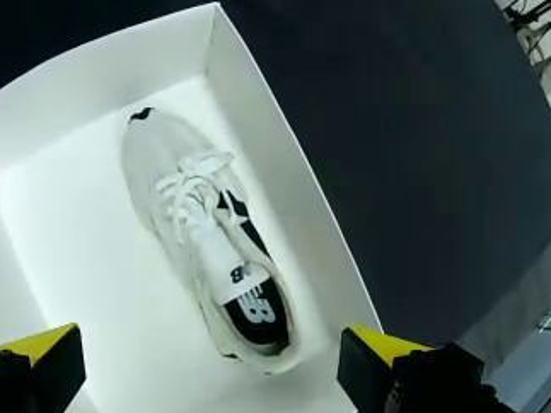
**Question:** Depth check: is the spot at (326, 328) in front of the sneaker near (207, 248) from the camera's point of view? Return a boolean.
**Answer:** false

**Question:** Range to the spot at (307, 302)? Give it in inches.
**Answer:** 16.4

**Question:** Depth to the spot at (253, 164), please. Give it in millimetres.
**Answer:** 400

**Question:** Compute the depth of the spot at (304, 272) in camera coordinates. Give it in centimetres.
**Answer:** 41.2

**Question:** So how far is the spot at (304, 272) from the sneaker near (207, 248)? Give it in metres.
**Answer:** 0.148

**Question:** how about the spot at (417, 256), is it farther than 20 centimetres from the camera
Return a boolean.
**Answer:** true

